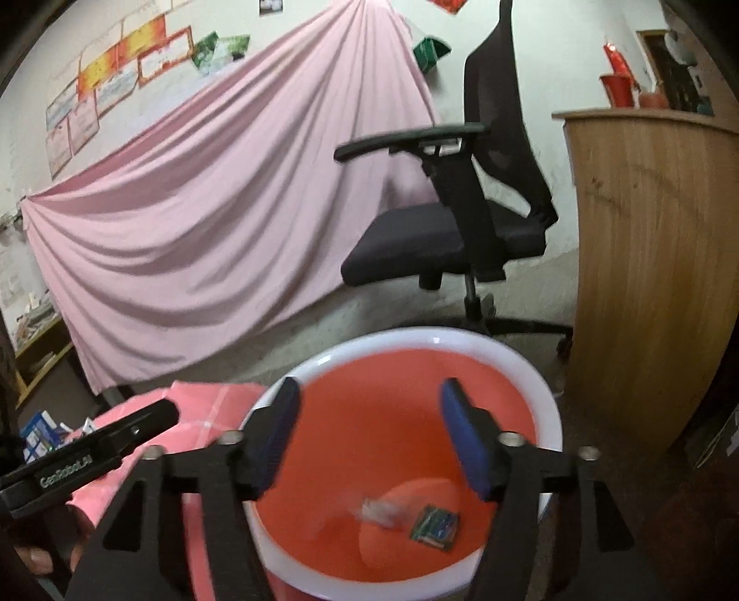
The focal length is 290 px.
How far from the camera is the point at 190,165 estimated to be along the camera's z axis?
0.77 m

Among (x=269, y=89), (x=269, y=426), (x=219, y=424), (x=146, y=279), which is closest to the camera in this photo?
(x=269, y=426)

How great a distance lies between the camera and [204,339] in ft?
3.24

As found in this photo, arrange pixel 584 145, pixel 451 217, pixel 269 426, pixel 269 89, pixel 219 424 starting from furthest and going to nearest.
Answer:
1. pixel 269 89
2. pixel 451 217
3. pixel 584 145
4. pixel 219 424
5. pixel 269 426

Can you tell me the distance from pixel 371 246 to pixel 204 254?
0.68 metres

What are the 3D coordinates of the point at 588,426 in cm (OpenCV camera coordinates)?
(59.0, 31.3, 53.8)

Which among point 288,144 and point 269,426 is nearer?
point 269,426

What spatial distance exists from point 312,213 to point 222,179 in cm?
35.3

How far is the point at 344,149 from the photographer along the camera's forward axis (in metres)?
0.35

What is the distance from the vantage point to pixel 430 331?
1.004ft

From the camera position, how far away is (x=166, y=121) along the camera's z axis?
2.179 ft

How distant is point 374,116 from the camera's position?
837 mm

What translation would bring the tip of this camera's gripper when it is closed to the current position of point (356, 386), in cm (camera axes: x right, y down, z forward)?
(-1.3, 5.1, 18.2)

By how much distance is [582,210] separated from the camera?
410 millimetres

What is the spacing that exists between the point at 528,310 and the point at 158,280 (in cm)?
145.4

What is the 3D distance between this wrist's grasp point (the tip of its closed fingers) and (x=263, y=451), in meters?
0.07

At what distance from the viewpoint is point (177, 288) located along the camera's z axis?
0.90 m

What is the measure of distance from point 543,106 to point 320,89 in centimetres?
111.3

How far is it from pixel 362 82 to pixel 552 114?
2.345 ft

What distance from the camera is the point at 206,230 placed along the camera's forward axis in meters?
0.86

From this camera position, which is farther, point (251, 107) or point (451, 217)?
point (251, 107)

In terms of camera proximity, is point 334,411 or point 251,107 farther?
point 251,107

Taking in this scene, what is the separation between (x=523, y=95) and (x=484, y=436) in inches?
61.06

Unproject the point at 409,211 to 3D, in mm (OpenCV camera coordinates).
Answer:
(123, -283, 790)

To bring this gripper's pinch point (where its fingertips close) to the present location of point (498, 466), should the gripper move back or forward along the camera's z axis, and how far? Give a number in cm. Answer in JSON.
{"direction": "back", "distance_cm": 6.3}

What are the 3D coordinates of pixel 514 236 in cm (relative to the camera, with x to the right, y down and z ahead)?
(25.4, -12.6, 43.1)

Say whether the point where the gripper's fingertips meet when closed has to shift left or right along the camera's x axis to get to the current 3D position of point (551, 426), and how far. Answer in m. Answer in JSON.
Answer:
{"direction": "right", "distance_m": 0.125}
